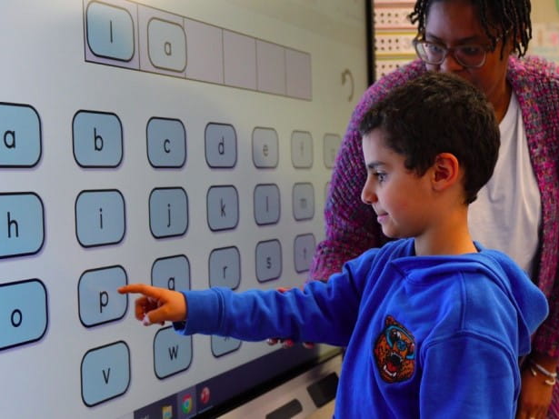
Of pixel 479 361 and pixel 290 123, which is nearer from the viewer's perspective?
pixel 479 361

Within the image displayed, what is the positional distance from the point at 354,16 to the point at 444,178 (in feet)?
2.45

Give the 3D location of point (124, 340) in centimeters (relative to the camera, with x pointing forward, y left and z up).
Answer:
(81, 18, -15)

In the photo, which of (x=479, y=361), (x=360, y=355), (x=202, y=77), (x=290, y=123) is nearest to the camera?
(x=479, y=361)

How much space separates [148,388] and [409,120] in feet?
1.48

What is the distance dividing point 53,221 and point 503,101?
664 millimetres

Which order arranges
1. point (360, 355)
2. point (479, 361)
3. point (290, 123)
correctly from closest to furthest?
point (479, 361) < point (360, 355) < point (290, 123)

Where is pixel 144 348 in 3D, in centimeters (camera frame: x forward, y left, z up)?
(84, 17, -17)

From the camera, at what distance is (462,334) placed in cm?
62

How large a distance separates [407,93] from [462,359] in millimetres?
266

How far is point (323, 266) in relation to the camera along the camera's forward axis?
0.99 metres

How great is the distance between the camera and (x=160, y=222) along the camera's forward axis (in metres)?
0.86

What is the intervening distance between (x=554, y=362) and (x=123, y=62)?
75 cm

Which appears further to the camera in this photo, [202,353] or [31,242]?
[202,353]

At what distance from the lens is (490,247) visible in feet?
3.26

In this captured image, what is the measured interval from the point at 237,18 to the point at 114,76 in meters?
0.28

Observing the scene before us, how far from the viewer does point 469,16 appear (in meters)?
0.91

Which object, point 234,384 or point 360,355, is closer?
point 360,355

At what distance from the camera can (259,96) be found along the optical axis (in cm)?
106

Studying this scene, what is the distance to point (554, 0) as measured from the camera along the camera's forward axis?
400cm

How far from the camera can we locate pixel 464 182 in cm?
71

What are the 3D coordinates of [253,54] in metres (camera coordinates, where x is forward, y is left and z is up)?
(1.04, 0.04, 0.24)

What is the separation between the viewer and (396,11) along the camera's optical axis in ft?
4.71
